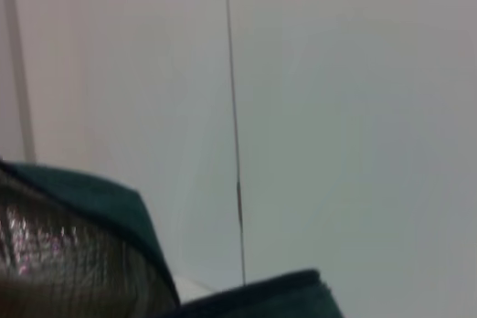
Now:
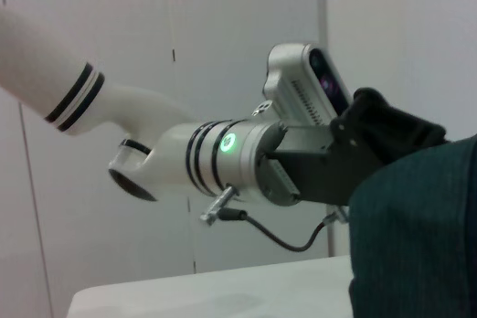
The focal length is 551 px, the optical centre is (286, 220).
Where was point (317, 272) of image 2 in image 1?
out of view
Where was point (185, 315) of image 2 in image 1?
out of view
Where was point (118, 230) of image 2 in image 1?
out of view
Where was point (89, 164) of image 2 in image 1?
out of view
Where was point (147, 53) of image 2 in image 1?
out of view
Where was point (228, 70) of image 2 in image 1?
out of view
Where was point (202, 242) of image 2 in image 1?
out of view
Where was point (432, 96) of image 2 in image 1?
[109, 120]
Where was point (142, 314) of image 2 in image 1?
out of view
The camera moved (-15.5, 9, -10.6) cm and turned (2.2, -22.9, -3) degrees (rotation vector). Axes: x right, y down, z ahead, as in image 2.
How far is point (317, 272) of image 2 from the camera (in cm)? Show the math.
Same point in image 1: out of view, so can't triangulate
Depth by eye ≈ 70.5 cm
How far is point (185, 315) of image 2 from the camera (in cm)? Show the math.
Same point in image 1: out of view, so can't triangulate
Depth by eye ≈ 58.6 cm
